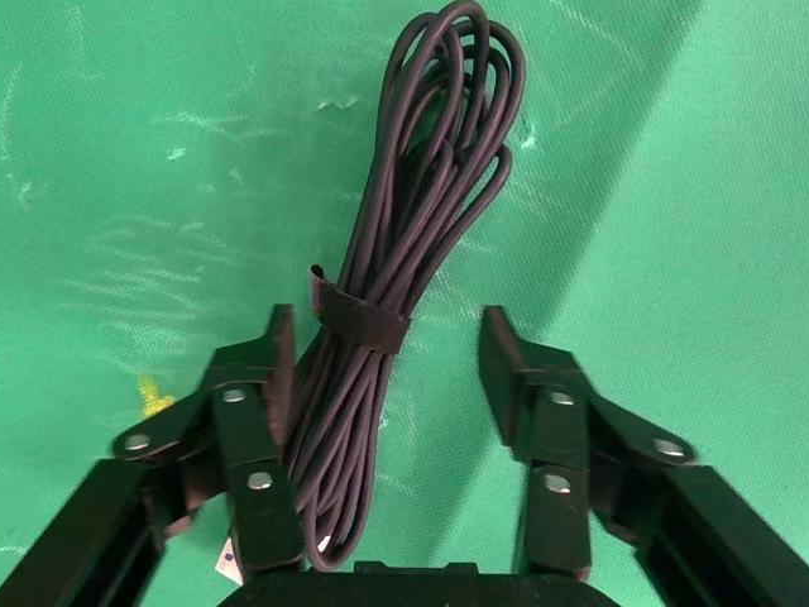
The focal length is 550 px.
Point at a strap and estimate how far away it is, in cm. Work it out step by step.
Position in the image: (359, 318)
Edges: (311, 292), (400, 343)
Size in pixels = √((400 - 311)² + (343 - 292)²) = 103 px
True size ≈ 2.9 cm
Distance from the camera = focal length × true size / size in pixels = 550 × 2.9 / 103 = 15.5 cm
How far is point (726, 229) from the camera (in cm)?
17.7
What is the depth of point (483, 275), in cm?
17.6
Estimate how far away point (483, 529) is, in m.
0.191
